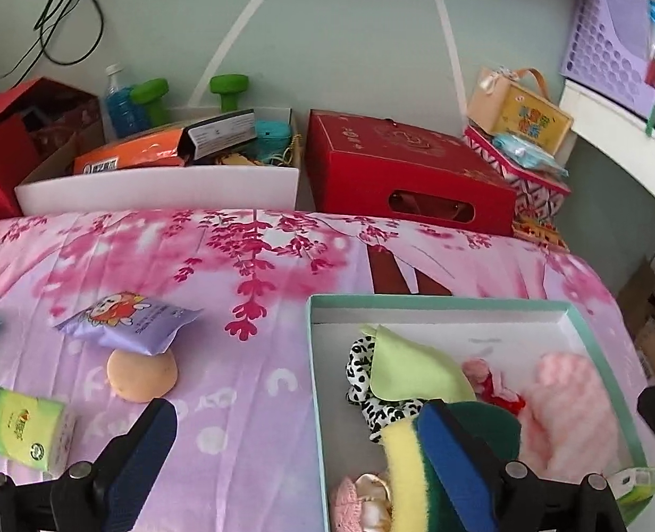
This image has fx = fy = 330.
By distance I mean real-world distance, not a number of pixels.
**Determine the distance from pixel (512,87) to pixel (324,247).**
Approximately 53.1 centimetres.

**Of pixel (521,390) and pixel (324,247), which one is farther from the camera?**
Pixel (324,247).

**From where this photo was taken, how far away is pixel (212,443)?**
Approximately 16.6 centimetres.

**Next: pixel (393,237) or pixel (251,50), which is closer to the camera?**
Pixel (393,237).

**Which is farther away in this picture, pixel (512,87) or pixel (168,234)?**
Pixel (512,87).

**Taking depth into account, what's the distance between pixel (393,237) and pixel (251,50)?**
Approximately 46.9 centimetres.

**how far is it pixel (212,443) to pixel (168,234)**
Approximately 22.0 centimetres.

